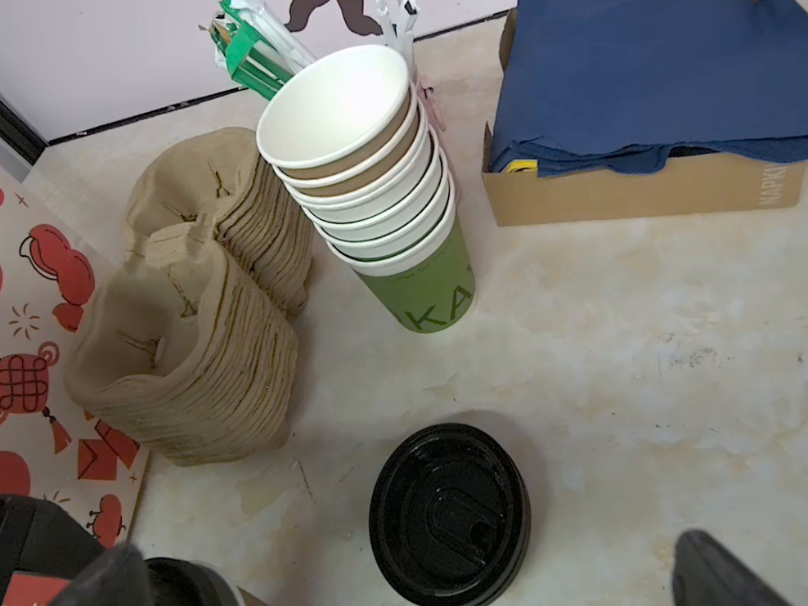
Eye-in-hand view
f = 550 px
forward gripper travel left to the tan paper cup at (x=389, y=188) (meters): 0.208
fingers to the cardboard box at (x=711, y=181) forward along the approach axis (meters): 0.284
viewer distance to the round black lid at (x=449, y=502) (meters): 0.321
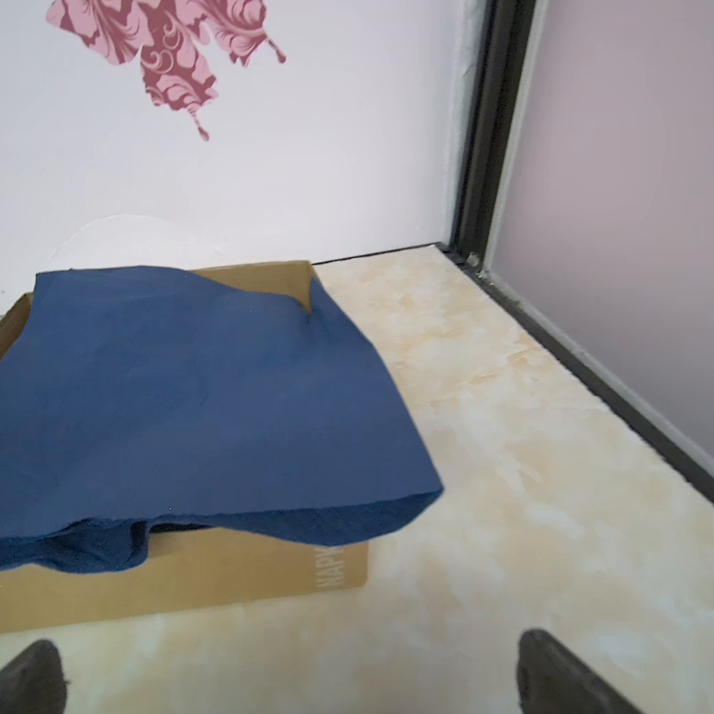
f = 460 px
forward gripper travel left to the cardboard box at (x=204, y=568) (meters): 0.079
